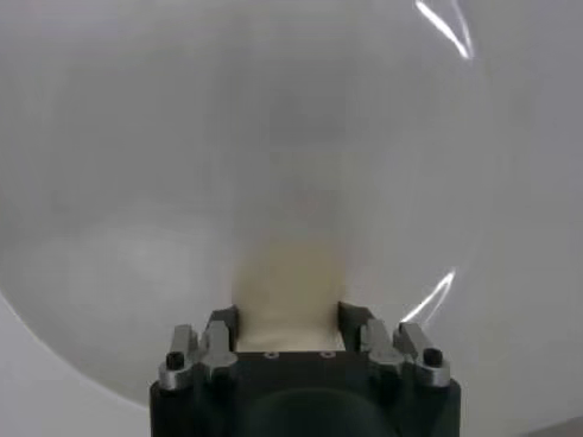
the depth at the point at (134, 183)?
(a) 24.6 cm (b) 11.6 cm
a
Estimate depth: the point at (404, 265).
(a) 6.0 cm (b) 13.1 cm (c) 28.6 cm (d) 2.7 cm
c
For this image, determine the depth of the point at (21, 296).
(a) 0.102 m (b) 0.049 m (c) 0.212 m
c
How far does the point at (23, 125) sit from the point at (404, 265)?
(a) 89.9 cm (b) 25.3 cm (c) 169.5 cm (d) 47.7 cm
b
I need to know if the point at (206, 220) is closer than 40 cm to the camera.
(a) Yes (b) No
a
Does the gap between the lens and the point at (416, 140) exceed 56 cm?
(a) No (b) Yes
a
